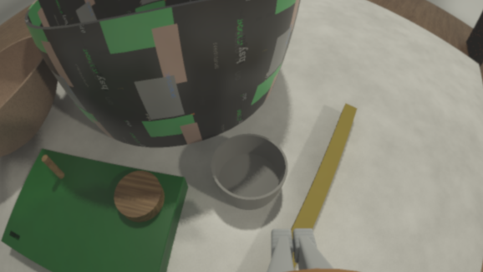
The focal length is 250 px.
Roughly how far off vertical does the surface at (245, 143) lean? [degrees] 5°
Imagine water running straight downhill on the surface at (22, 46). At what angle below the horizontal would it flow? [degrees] 88°
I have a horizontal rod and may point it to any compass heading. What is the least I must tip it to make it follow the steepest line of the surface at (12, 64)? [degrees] 78°
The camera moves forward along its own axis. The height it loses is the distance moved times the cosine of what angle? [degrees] 38°
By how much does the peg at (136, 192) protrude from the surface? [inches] 0.4 inches
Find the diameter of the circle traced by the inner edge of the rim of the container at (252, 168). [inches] 1.9 inches
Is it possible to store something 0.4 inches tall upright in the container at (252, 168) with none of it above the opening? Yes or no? Yes
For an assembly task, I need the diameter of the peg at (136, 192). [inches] 1.3 inches
